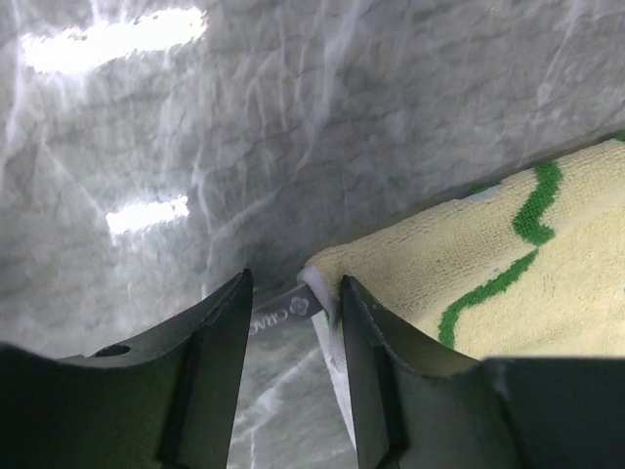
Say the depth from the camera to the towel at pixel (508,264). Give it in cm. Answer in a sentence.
The depth of the towel at pixel (508,264) is 15.9 cm.
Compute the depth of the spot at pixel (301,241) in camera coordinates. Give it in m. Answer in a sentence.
The z-distance from the camera to the spot at pixel (301,241) is 0.148 m.
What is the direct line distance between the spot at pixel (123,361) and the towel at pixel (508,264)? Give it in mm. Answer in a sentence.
Between the spot at pixel (123,361) and the towel at pixel (508,264), the distance is 149 mm.
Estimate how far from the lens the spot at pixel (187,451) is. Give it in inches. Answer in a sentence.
In camera coordinates, the spot at pixel (187,451) has a depth of 3.1 in.
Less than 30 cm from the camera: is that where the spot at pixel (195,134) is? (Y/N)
Y
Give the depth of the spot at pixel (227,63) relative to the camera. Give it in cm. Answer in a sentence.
The camera sees the spot at pixel (227,63) at a depth of 11.6 cm.
